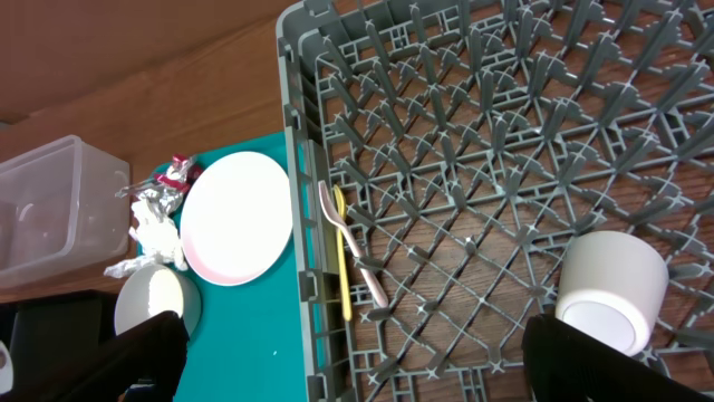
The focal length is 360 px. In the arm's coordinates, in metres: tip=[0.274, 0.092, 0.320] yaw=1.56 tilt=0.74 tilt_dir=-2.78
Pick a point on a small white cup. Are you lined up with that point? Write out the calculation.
Small white cup: pixel (616, 277)
Going straight down, the gripper lands at: (449, 301)
Error right in the image ~ 0.128 m
Error up in the image ~ 0.019 m
Image right, in the arm's axes = (cos(yaw), sin(yaw)) = (cos(1.56), sin(1.56)) = (0.011, 1.000)
Image up, in the arm's axes = (-sin(yaw), cos(yaw)) = (-1.000, 0.011)
Move = error right * image right + error up * image up = 0.128 * (0.011, 1.000) + 0.019 * (-1.000, 0.011) = (-0.018, 0.128) m
New position = tip + move = (0.274, 0.092) + (-0.018, 0.128) = (0.256, 0.220) m
Distance to move = sqrt((-0.018)**2 + 0.128**2) = 0.129 m
Lined up (within 0.02 m)? 0.129 >= 0.02, so no
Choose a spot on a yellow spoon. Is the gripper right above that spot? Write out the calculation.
Yellow spoon: pixel (336, 189)
Going straight down, the gripper lands at: (449, 301)
Error right in the image ~ -0.126 m
Error up in the image ~ 0.131 m
Image right, in the arm's axes = (cos(yaw), sin(yaw)) = (cos(1.56), sin(1.56)) = (0.011, 1.000)
Image up, in the arm's axes = (-sin(yaw), cos(yaw)) = (-1.000, 0.011)
Move = error right * image right + error up * image up = -0.126 * (0.011, 1.000) + 0.131 * (-1.000, 0.011) = (-0.132, -0.125) m
New position = tip + move = (0.274, 0.092) + (-0.132, -0.125) = (0.142, -0.033) m
Distance to move = sqrt((-0.132)**2 + (-0.125)**2) = 0.182 m
Lined up (within 0.02 m)? 0.182 >= 0.02, so no
